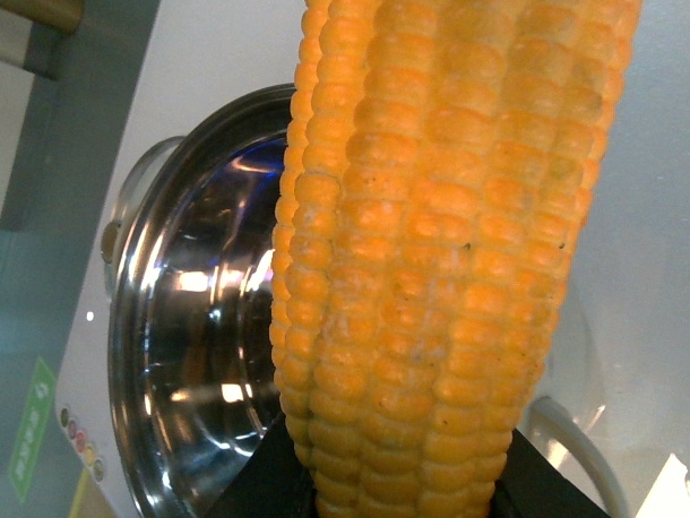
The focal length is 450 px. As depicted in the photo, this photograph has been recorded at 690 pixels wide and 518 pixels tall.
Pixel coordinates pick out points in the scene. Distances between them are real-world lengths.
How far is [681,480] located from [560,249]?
23.1 centimetres

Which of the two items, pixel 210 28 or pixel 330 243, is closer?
pixel 330 243

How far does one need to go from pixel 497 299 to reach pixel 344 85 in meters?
0.04

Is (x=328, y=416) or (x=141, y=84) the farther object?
(x=141, y=84)

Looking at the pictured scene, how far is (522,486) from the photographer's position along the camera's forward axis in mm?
61

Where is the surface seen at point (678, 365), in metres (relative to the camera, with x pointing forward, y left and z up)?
(0.220, -0.165, -0.053)

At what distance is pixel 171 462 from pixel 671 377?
27.3 cm

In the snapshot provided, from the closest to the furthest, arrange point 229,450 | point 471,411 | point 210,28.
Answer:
1. point 471,411
2. point 229,450
3. point 210,28

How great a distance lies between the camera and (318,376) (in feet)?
0.20

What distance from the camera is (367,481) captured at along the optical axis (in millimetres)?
62

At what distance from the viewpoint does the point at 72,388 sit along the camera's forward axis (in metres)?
0.57

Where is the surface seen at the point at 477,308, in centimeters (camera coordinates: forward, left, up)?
(5.8, -1.7, -0.6)

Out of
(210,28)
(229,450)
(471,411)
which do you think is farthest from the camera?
(210,28)

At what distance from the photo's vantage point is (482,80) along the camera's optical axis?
57mm

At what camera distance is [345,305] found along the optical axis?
0.198 ft

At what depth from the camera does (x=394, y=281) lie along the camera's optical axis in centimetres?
5.9

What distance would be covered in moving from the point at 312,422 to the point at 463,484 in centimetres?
2.3

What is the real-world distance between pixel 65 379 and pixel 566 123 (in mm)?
684

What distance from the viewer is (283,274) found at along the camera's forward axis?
6.7cm

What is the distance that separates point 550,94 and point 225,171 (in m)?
0.20

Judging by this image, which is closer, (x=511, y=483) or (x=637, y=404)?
(x=511, y=483)

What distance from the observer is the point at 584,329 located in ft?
0.80

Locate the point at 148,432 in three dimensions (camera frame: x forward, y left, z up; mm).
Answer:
(258, 114, -101)
